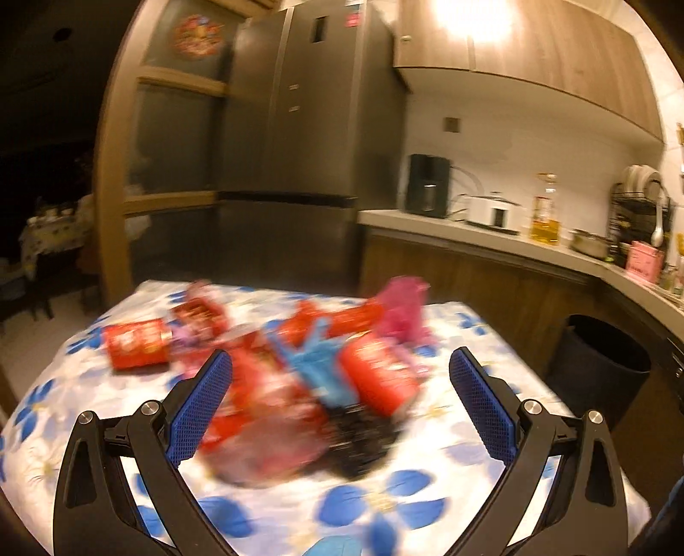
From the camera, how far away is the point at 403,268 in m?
0.974

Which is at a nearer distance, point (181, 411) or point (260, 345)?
point (181, 411)

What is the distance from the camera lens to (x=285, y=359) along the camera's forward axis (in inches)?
8.98

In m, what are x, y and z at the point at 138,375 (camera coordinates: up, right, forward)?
(-0.112, -0.236, 0.228)

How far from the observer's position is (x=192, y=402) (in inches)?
2.79

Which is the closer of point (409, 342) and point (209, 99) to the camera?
point (409, 342)

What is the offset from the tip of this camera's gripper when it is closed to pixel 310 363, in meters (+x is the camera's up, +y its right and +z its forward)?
(-0.037, -0.025, 0.087)

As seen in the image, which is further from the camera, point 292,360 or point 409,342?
point 409,342

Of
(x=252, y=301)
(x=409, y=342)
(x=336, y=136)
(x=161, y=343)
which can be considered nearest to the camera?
(x=161, y=343)

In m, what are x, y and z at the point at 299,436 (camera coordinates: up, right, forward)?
(-0.113, -0.029, 0.165)

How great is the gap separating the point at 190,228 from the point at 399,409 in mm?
1313

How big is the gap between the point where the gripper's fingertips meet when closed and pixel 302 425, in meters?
0.081

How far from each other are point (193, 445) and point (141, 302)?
0.487 m

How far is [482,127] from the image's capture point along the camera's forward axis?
111.6cm

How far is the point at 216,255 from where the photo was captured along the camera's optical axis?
125.6cm

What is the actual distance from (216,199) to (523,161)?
1.629m

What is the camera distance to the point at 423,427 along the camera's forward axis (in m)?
0.230

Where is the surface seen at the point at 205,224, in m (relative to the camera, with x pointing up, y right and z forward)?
(0.292, -0.703, 1.237)

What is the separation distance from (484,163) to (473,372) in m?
1.461

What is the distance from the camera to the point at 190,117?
967mm

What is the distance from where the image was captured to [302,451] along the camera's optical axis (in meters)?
0.164

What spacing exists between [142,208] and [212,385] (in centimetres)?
114.7

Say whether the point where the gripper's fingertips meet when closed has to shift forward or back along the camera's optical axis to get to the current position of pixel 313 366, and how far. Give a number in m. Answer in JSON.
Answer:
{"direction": "forward", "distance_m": 0.083}

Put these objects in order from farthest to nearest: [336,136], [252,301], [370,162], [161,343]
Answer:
1. [370,162]
2. [336,136]
3. [252,301]
4. [161,343]

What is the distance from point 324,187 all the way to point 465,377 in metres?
0.880

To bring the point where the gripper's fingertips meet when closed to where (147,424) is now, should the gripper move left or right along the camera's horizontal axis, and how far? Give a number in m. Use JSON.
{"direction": "left", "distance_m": 0.056}

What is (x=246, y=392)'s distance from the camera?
0.160 meters
